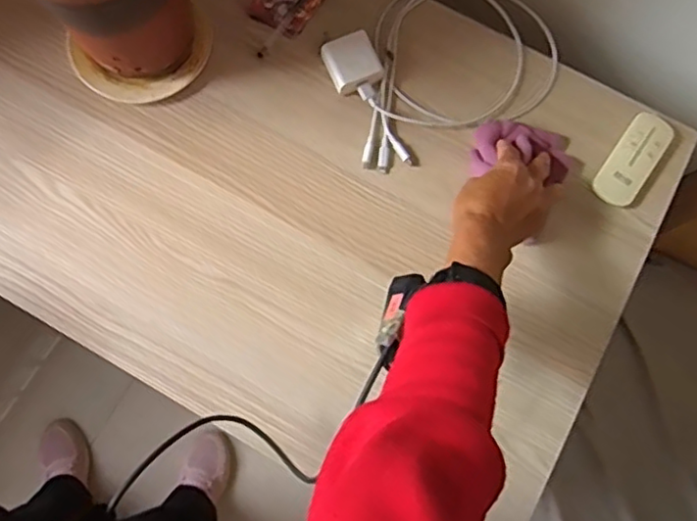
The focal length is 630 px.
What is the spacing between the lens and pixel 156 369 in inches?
23.15

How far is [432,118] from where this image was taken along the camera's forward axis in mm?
650

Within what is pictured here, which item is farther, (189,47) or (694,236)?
(694,236)

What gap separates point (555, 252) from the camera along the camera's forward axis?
0.641 m

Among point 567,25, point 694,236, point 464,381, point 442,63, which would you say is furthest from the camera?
point 694,236

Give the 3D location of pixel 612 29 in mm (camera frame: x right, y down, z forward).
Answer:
(298, -263, 720)

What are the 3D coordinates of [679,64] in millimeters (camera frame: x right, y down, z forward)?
(358, -214, 697)

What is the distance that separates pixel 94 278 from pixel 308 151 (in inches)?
9.77

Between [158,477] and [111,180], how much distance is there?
0.796 metres

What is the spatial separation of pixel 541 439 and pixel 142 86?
20.35 inches

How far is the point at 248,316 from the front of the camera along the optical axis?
61.1 centimetres

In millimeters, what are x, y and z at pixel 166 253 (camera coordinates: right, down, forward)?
(-182, -7, 620)

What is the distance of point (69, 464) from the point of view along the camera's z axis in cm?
121.9

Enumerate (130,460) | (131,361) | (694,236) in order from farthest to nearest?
(130,460) > (694,236) > (131,361)

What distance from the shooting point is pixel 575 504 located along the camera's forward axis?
32.82 inches

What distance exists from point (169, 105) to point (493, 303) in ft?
1.270

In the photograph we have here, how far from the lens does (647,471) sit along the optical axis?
0.859 metres

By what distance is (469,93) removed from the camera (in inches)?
25.91

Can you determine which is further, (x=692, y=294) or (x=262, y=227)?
(x=692, y=294)

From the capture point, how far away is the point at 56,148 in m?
0.606

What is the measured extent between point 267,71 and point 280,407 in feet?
1.120

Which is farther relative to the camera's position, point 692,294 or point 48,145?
point 692,294

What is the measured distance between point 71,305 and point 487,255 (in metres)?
0.397
